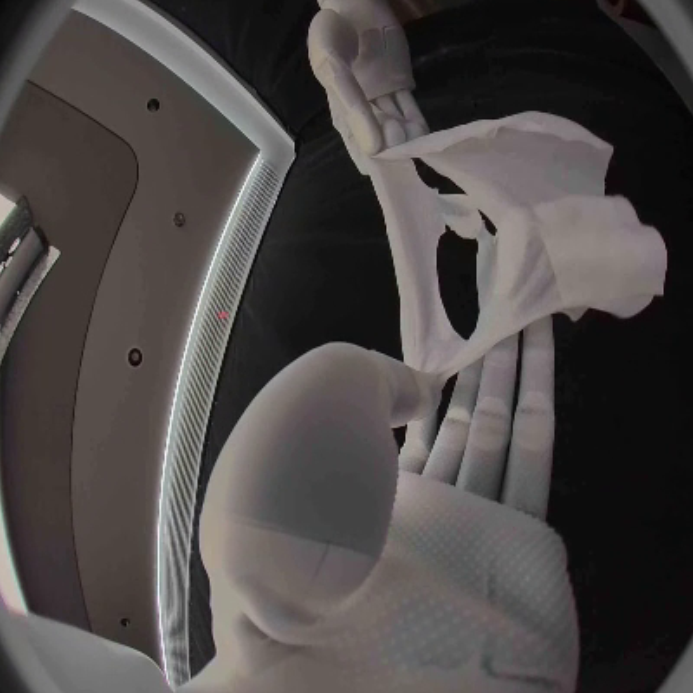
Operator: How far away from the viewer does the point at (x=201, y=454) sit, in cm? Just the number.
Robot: 113.9
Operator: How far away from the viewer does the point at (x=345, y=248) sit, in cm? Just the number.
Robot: 81.7
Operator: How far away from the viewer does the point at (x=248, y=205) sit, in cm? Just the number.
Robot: 126.0
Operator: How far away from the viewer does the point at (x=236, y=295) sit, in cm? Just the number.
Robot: 126.9
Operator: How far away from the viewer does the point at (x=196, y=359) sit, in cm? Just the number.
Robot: 113.2
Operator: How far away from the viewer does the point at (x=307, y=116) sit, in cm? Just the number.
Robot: 124.8
